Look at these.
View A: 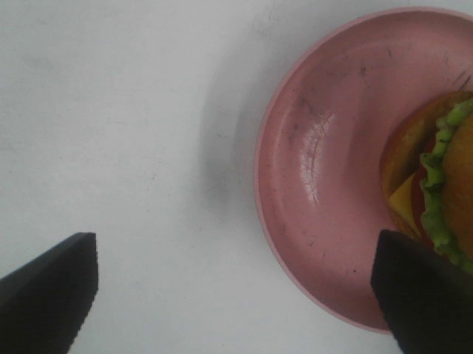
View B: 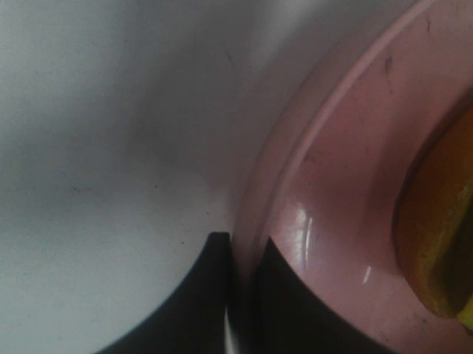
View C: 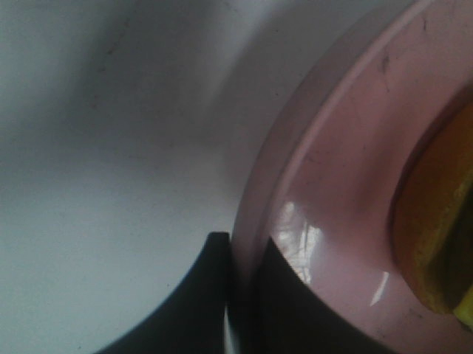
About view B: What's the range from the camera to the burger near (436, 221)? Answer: Looks like 13.0 cm.
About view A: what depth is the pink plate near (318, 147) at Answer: About 25.8 cm from the camera.
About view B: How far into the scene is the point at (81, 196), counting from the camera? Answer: It's about 13.6 cm away.
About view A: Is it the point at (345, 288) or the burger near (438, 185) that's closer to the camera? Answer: The burger near (438, 185), it seems.
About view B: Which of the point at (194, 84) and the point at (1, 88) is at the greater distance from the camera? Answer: The point at (194, 84) sits farther back.
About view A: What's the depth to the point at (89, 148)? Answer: Somewhere near 24.4 cm.
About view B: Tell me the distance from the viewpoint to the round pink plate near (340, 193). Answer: Maybe 12.8 cm.
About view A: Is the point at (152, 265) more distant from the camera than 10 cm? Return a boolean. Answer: True
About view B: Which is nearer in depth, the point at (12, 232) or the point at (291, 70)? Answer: The nearer one is the point at (12, 232).
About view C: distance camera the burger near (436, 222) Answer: About 13.3 cm.
